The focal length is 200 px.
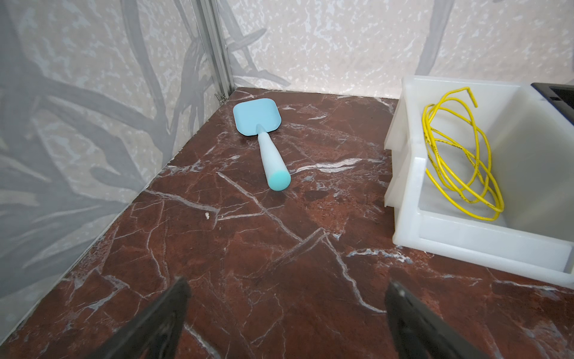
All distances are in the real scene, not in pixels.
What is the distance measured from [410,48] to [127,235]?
480 mm

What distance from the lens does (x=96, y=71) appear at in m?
0.242

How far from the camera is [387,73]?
0.377m

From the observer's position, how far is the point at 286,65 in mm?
416

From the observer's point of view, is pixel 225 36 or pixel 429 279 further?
pixel 225 36

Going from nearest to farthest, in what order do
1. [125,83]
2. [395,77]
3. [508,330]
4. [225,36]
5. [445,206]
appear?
[508,330] < [445,206] < [125,83] < [395,77] < [225,36]

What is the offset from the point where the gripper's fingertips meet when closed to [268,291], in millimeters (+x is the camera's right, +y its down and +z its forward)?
(-13, 37, 74)

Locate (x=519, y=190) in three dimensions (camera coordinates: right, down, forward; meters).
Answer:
(0.213, 0.010, 0.183)

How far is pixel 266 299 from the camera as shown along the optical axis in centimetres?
16.4

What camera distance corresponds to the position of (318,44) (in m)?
0.376

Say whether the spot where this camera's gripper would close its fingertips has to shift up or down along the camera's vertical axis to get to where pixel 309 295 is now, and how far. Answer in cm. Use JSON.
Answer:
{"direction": "down", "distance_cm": 3.8}

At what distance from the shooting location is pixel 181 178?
0.261 metres

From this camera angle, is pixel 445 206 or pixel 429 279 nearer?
pixel 429 279

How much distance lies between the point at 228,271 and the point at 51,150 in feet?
0.749

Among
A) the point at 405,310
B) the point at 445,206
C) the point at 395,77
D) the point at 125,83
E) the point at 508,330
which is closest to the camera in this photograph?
the point at 405,310

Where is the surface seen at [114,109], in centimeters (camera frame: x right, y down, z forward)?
(-22.8, -8.6, 26.7)

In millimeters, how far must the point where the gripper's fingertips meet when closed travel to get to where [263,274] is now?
90

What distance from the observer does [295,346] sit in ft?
0.472

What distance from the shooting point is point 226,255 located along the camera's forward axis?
190 mm

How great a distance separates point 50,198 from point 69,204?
1.9 cm

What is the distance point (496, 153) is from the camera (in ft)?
0.713

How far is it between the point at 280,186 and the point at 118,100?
0.249 metres

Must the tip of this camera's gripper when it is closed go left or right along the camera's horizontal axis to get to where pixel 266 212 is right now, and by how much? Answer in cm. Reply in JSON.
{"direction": "left", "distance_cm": 2.0}

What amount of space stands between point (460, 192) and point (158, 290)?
0.276m

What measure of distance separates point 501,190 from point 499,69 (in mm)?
259

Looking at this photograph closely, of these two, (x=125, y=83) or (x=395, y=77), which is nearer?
(x=125, y=83)

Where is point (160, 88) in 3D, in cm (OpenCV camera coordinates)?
(-20.4, -13.8, 32.8)
